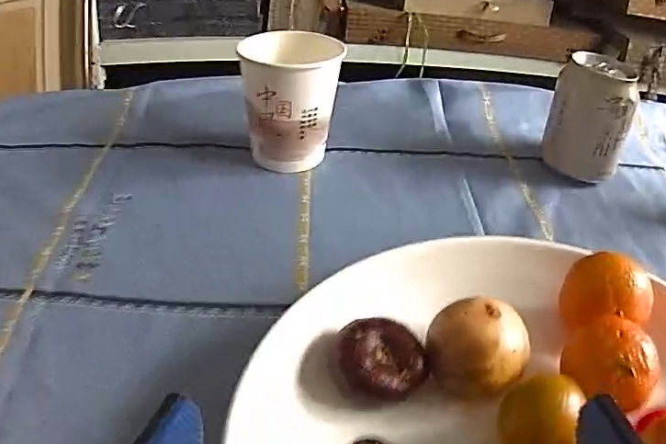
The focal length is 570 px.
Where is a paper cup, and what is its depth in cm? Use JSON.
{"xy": [291, 71], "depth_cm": 33.2}
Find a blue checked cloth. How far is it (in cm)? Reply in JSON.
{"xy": [30, 269], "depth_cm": 28.2}
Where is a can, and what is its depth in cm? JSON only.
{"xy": [597, 91], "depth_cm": 37.9}
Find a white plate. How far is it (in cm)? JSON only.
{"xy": [296, 403], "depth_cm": 22.0}
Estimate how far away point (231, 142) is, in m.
0.41
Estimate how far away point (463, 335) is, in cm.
23.1
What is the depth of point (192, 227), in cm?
33.0
